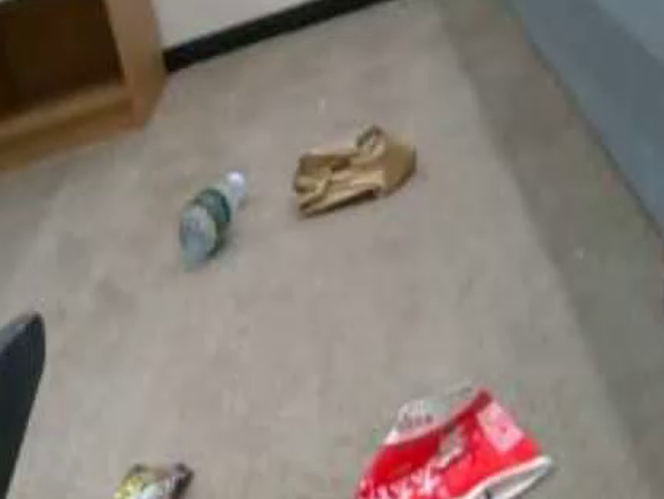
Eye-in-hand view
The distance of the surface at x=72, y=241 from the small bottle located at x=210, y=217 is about 34 cm.
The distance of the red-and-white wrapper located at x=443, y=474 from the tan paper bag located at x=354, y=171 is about 53 cm.
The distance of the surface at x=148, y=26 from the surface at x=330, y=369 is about 122 cm.
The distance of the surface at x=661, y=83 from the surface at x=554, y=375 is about 23 cm.
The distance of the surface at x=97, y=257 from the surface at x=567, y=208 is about 72 cm.
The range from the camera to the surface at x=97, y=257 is 124 cm.
